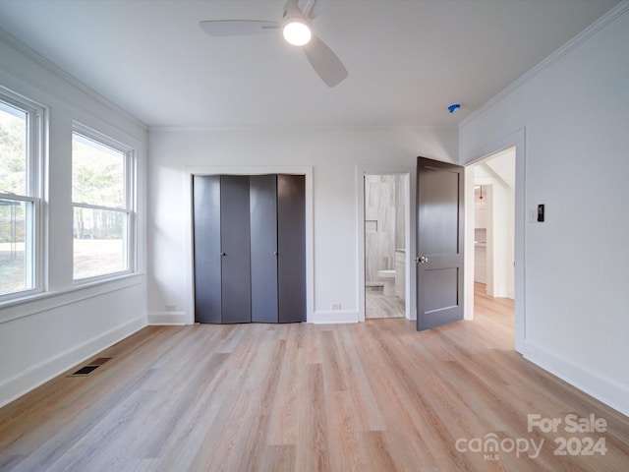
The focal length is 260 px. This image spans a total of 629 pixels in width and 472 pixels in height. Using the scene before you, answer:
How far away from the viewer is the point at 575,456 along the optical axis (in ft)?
4.38

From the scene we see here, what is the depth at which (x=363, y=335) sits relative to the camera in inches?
115

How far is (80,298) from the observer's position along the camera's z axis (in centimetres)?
239

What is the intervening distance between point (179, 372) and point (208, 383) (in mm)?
356

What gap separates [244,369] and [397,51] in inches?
113

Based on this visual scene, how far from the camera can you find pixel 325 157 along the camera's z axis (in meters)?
3.37

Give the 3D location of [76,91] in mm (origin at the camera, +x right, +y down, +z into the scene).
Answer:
(-2233, -1349, 2391)

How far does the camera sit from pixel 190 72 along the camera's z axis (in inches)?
87.2

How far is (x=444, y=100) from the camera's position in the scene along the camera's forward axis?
2.74m

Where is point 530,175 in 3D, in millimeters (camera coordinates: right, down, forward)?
(1969, -552, 2328)

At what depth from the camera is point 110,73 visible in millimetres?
2248

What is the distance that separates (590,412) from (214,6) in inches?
138

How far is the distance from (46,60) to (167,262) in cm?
220

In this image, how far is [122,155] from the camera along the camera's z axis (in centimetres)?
309

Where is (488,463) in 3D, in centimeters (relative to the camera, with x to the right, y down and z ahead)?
(89, 116, 130)

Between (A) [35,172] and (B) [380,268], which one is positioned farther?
(B) [380,268]

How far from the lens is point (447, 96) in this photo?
2.66 meters

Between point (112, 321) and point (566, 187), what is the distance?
14.6ft

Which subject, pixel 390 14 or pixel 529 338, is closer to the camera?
pixel 390 14

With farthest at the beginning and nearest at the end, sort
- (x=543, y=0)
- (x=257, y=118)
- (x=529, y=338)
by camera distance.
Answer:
(x=257, y=118) > (x=529, y=338) > (x=543, y=0)

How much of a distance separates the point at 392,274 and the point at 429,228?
1927 mm

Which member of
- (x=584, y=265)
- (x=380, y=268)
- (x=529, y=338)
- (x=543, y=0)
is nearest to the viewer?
(x=543, y=0)

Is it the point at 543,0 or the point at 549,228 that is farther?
the point at 549,228
